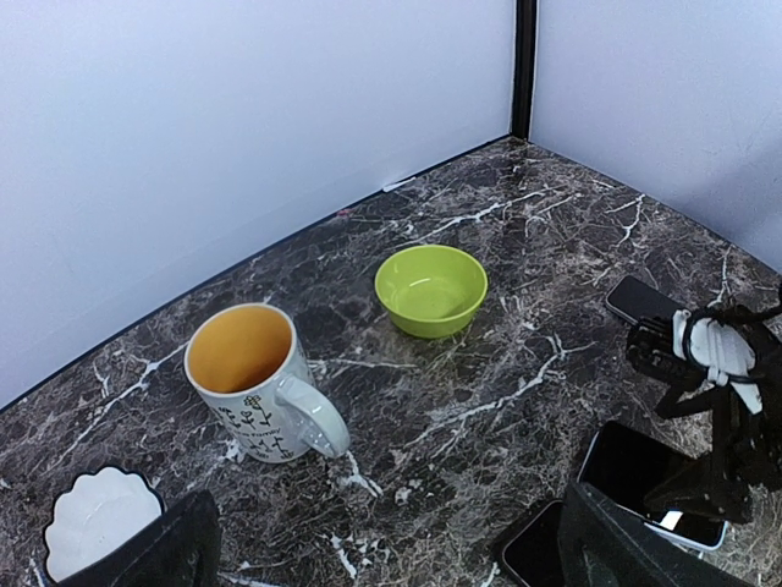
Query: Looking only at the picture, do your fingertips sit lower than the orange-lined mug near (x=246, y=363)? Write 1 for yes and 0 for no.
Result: 1
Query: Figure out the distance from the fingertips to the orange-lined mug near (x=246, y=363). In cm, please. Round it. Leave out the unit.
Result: 28
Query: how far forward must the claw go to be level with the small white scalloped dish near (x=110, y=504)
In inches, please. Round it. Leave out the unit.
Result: 5
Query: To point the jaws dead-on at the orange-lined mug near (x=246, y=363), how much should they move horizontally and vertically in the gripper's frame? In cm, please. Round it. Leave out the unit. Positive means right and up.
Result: (-12, -11)
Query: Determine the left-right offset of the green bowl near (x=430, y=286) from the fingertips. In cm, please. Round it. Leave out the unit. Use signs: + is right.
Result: 5
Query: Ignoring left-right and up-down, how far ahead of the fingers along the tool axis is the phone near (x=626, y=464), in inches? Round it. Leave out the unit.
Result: 6
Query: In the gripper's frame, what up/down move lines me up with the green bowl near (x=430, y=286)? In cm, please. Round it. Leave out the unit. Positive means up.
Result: -9
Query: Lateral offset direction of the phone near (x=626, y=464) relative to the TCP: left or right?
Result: right
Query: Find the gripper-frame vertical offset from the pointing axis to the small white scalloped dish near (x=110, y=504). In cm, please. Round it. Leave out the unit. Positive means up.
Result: -21
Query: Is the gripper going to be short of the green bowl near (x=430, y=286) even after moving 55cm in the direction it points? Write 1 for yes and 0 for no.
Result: 0
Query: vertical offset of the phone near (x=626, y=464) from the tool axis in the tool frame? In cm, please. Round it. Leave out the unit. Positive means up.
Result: -16
